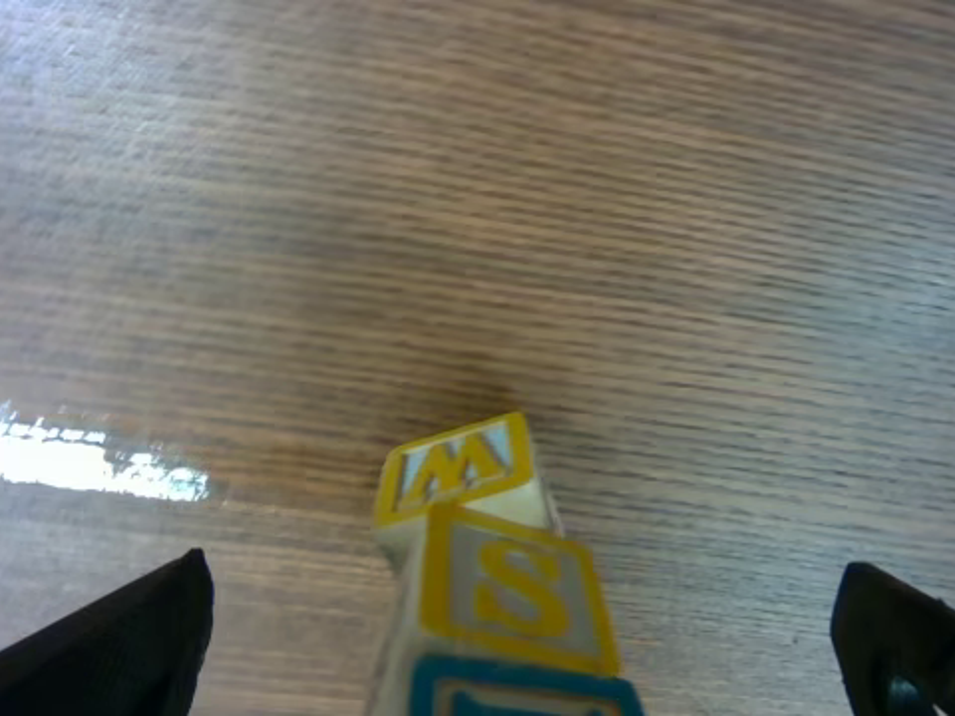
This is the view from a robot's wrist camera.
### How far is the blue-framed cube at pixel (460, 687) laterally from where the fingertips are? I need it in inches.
0.3 inches left

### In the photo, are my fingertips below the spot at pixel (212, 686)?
no

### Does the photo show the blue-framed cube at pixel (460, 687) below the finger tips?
yes

